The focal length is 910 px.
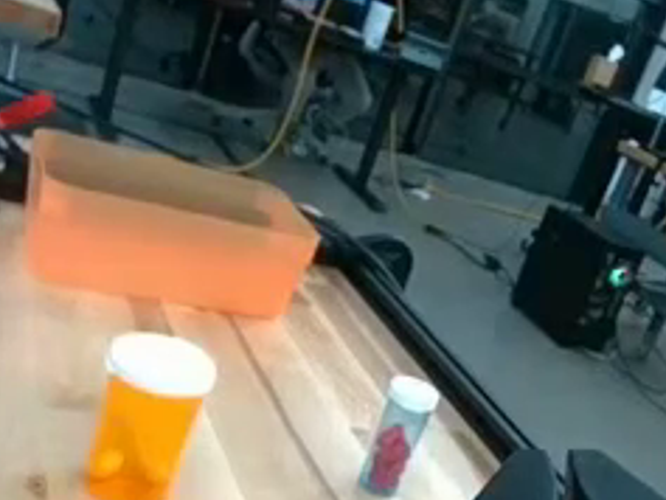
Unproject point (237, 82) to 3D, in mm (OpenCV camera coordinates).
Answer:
(-416, -762, 4459)

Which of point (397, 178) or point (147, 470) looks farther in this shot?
point (397, 178)

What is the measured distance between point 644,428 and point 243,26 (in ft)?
8.254

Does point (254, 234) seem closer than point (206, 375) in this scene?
No

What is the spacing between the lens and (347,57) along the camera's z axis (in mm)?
4319

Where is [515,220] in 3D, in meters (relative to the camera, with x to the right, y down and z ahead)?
(1.021, -0.165, 5.037)

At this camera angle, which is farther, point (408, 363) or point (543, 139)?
point (543, 139)

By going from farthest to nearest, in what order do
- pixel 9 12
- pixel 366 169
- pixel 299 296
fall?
pixel 366 169 > pixel 9 12 > pixel 299 296

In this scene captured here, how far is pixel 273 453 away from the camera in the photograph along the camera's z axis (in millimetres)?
488

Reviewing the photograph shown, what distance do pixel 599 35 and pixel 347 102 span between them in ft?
4.608

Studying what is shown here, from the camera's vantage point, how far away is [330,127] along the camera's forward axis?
4692mm

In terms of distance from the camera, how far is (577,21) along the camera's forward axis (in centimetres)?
480.8

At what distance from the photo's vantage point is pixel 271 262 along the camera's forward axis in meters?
0.653

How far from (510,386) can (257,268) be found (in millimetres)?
2496

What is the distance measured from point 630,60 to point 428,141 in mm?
1205

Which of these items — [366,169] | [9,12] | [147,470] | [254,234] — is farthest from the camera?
[366,169]

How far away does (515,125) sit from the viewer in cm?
495.8

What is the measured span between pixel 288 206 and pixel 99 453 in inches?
14.76

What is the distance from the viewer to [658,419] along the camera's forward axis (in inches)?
124.73

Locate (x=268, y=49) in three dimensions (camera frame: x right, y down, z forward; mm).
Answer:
(-268, -901, 4365)

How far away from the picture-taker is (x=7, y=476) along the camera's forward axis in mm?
405

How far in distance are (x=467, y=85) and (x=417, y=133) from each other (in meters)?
0.370

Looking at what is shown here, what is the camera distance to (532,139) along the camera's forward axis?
4.971 meters
